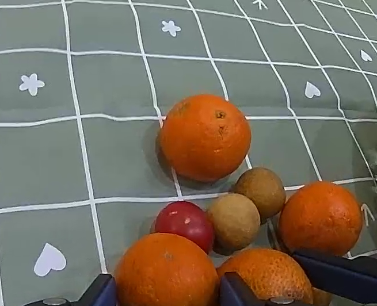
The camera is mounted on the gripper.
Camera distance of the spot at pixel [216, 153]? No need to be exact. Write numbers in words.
Twenty-one centimetres
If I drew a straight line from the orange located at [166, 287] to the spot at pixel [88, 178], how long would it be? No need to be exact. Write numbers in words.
Eight centimetres
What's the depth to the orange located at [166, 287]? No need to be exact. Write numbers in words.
Fourteen centimetres
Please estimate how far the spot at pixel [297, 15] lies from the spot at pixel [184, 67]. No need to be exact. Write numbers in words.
Fifteen centimetres
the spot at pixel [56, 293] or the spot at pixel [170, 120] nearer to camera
The spot at pixel [56, 293]
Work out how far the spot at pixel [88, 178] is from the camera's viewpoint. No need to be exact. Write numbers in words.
Twenty-one centimetres
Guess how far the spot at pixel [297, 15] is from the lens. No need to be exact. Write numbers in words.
Thirty-six centimetres
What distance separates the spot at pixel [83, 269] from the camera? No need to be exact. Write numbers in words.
Eighteen centimetres
